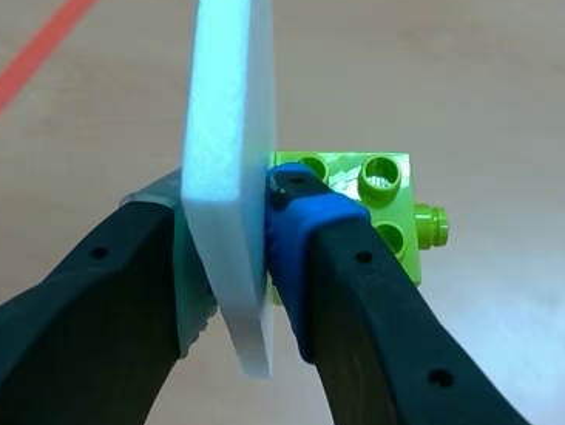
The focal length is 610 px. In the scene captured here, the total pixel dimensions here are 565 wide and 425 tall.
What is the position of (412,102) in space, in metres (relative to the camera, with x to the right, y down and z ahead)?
(0.074, -0.063, 0.340)

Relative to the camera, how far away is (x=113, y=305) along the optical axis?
0.086 meters

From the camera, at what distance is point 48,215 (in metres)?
0.312

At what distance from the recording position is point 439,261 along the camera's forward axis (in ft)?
0.938

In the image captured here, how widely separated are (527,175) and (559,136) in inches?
1.35

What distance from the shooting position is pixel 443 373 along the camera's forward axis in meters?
0.066

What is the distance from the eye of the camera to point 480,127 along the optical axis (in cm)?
32.7

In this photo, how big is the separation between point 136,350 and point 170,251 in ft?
0.055

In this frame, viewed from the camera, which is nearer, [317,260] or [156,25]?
[317,260]

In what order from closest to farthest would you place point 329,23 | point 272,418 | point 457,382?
point 457,382 → point 272,418 → point 329,23

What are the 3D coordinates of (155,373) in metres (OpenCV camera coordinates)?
(-0.021, 0.026, 0.102)

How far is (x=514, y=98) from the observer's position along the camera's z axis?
1.108 feet

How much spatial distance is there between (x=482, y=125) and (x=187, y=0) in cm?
21.0

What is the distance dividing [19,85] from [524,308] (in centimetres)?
30.7

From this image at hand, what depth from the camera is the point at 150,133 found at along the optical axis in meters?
0.338

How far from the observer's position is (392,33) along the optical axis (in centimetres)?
37.1

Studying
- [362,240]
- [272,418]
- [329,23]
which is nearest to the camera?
[362,240]

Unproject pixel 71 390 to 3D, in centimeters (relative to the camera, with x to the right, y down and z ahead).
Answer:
(-2.6, 2.2, 7.7)

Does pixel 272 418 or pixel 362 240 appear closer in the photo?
pixel 362 240

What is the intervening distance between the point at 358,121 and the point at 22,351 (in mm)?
284

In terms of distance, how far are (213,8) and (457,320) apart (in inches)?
8.71

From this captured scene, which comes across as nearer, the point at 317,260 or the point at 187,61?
the point at 317,260

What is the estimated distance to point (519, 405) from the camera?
0.818 feet
